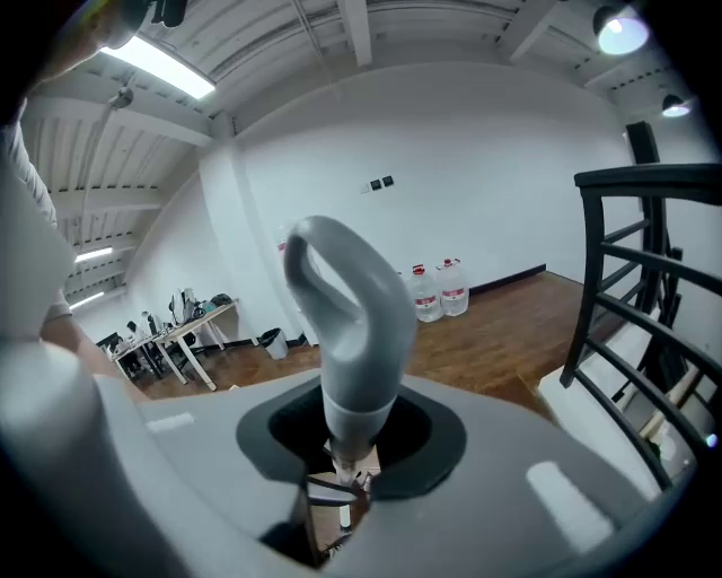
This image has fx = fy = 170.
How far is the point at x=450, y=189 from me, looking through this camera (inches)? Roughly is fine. That's 55 inches.
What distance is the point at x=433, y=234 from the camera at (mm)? That's 1547 millimetres.
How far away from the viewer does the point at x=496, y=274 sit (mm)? That's 1575 millimetres.
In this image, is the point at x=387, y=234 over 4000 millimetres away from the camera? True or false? false
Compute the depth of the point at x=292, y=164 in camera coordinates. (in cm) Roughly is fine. Maybe 148 centimetres.
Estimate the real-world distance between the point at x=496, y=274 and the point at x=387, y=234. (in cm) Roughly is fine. Roughly 130 centimetres in a straight line.
